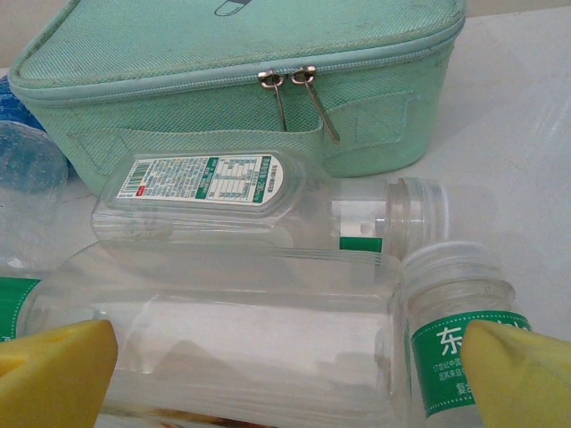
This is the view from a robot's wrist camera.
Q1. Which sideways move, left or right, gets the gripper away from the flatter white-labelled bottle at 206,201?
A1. right

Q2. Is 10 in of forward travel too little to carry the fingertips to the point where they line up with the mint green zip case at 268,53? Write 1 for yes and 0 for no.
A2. 0

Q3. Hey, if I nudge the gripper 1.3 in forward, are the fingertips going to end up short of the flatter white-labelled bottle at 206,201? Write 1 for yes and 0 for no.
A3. 1

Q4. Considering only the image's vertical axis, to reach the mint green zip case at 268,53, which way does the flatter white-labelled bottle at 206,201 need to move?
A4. up

